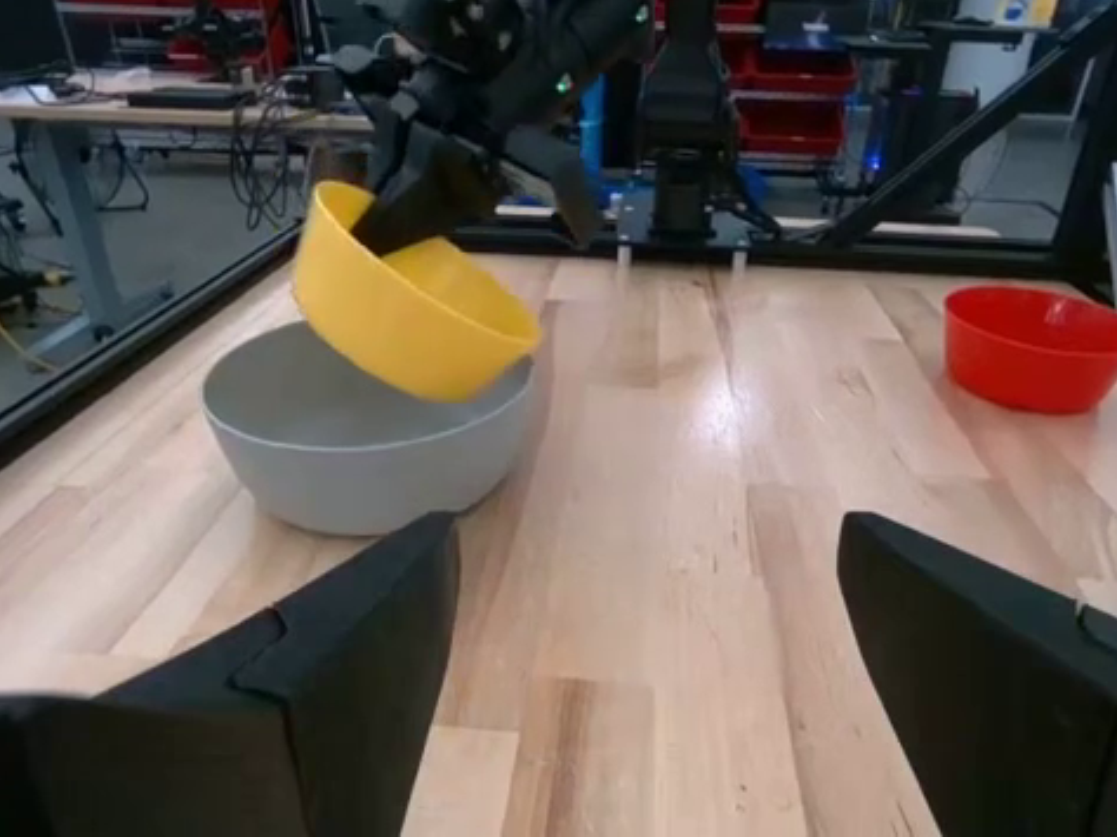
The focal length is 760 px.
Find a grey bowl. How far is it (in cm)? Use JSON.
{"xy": [352, 456], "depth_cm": 30.9}
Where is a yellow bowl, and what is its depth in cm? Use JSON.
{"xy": [408, 310], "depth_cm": 30.8}
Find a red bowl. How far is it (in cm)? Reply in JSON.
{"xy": [1063, 373], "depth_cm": 45.7}
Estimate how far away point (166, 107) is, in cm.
196.3
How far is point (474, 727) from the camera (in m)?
0.26
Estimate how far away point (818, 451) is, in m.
0.43
